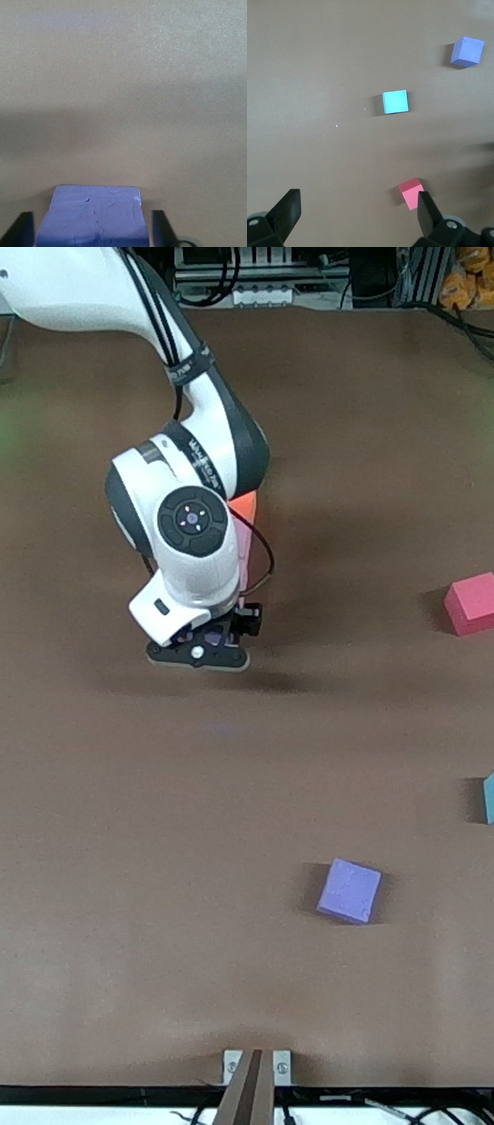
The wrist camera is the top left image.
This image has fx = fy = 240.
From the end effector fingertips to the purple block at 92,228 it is 3.8 cm.
